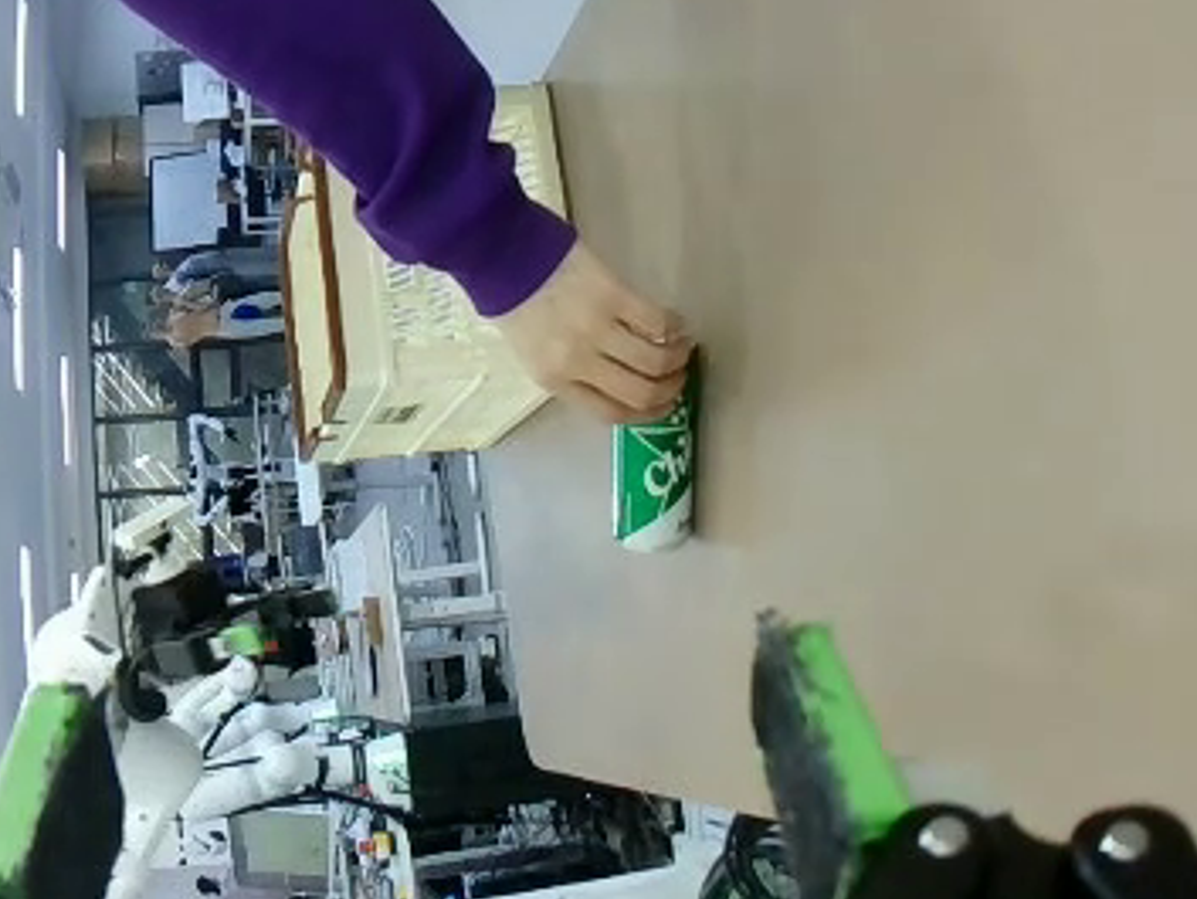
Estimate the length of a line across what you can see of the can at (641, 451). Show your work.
Physical size ≈ 5.6 cm
Edges: (611, 450), (696, 454)
Size in the image = √((696 − 611)² + (454 − 450)²) = 85 px
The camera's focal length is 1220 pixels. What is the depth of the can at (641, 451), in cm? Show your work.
Distance from the camera = focal length × physical size / size in the image = 1220 × 5.6 / 85 = 80.4 cm
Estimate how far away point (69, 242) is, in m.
5.309
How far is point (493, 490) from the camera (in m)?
1.318
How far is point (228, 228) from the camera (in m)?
5.438
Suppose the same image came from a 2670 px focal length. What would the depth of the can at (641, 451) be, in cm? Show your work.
Distance from the camera = focal length × physical size / size in the image = 2670 × 5.6 / 85 = 175.9 cm
